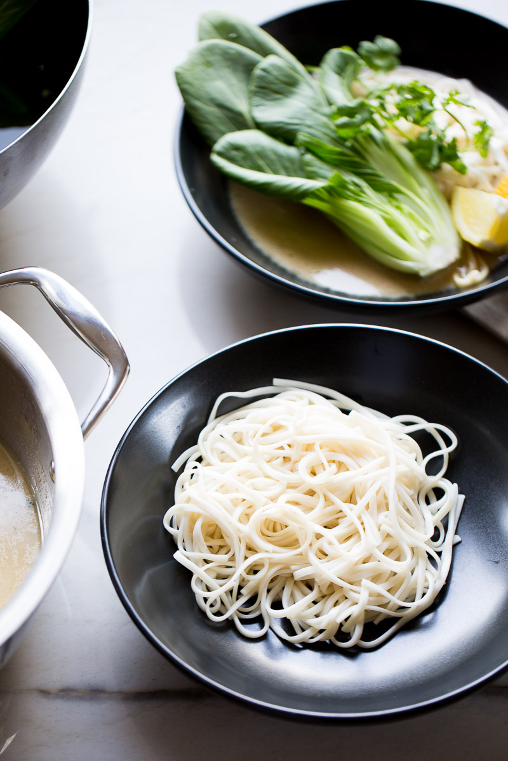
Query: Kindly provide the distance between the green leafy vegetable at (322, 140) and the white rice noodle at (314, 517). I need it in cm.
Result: The estimated distance from the white rice noodle at (314, 517) to the green leafy vegetable at (322, 140) is 22.6cm.
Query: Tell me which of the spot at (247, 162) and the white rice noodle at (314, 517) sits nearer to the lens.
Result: In the depth comparison of the spot at (247, 162) and the white rice noodle at (314, 517), the closer one is the white rice noodle at (314, 517).
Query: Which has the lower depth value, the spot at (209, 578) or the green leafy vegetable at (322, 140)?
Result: Of the two, the spot at (209, 578) and the green leafy vegetable at (322, 140), the one nearest the camera is the spot at (209, 578).
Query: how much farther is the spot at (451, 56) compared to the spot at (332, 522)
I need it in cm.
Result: How much farther the spot at (451, 56) is than the spot at (332, 522) from the camera: 17.0cm.
